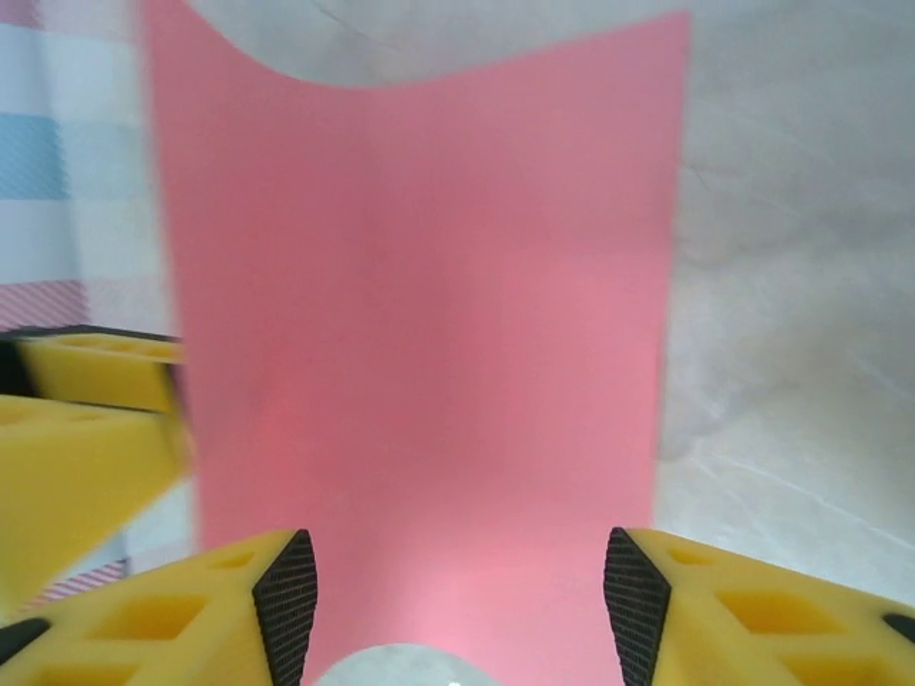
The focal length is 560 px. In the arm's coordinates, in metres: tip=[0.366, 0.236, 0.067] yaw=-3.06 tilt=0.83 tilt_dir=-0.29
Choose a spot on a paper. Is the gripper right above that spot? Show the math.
Paper: pixel (431, 286)
Spot straight below the gripper: (636, 458)
Offset right in the image ≈ -0.072 m
Offset up in the image ≈ 0.037 m
Image right, in the arm's axes = (cos(yaw), sin(yaw)) = (cos(-3.06), sin(-3.06)) = (-0.997, -0.082)
Image up, in the arm's axes = (-sin(yaw), cos(yaw)) = (0.082, -0.997)
Move = offset right × image right + offset up × image up = -0.072 × (-0.997, -0.082) + 0.037 × (0.082, -0.997) = (0.075, -0.031) m
New position = tip + move = (0.366, 0.236) + (0.075, -0.031) = (0.441, 0.205) m
Distance to move = √(0.075² + (-0.031)²) = 0.081 m
Lined up (within 0.02 m)? 0.081 ≥ 0.02, so no
